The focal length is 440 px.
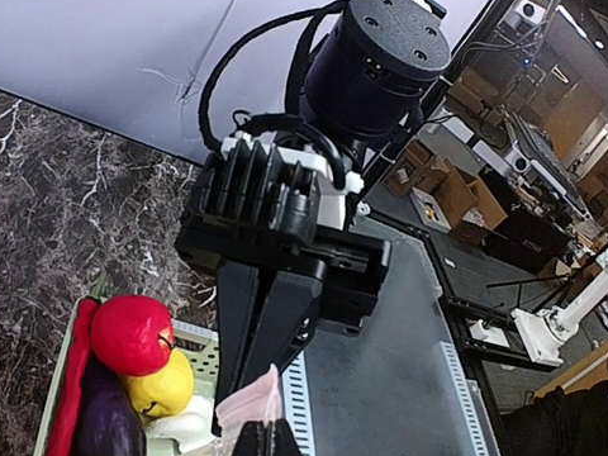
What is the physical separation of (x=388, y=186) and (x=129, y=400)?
3.072 meters

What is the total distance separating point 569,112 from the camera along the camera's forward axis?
3.604m

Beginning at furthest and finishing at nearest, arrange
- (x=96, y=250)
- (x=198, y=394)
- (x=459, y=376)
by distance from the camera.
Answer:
1. (x=459, y=376)
2. (x=96, y=250)
3. (x=198, y=394)

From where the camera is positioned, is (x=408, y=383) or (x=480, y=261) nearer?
(x=408, y=383)

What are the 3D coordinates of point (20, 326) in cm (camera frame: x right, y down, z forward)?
(-30.3, 11.1, 39.3)

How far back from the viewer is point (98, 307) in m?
0.360

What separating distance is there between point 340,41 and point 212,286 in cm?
46.5

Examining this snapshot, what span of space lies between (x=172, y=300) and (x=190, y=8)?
1.574 feet

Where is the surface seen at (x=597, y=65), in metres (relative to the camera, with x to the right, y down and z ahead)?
(2.846, -1.481, 3.309)

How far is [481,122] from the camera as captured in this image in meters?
0.840

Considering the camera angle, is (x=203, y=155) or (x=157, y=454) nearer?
(x=157, y=454)

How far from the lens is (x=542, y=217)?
11.033 ft

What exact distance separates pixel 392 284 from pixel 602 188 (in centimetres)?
443.5

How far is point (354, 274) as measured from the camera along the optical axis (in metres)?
0.208

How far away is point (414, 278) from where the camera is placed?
0.928 metres

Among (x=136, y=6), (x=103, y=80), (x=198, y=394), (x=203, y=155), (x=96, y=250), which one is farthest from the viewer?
(x=203, y=155)

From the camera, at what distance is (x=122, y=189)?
0.628 meters

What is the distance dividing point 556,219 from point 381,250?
158.85 inches

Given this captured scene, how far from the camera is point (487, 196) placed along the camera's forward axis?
11.465 ft

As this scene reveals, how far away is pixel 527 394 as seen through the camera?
2.295 meters

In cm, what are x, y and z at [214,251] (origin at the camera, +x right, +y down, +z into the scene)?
(-4.0, 1.1, 19.2)

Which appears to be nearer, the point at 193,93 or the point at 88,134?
the point at 88,134

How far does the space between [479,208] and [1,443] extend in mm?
3658
